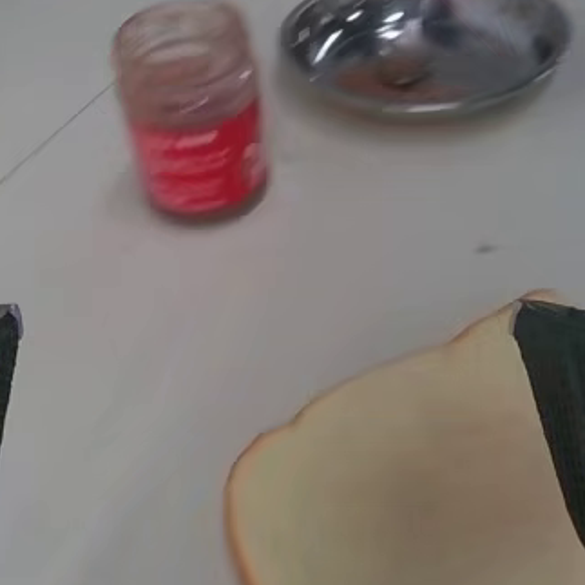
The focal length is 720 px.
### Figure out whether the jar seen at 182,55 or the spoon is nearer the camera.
the jar

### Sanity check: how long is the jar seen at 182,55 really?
88mm

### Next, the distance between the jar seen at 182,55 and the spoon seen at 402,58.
165mm

